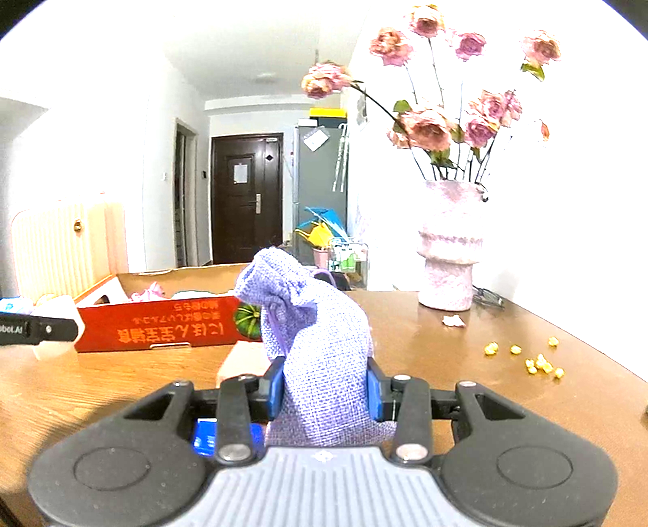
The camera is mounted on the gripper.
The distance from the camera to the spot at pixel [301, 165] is 284 centimetres.
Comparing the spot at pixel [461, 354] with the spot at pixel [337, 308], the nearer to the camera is the spot at pixel [337, 308].
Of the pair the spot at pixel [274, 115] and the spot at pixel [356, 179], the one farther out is the spot at pixel [274, 115].
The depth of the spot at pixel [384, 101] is 152 centimetres.
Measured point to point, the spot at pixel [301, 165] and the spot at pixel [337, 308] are 300 centimetres apart.
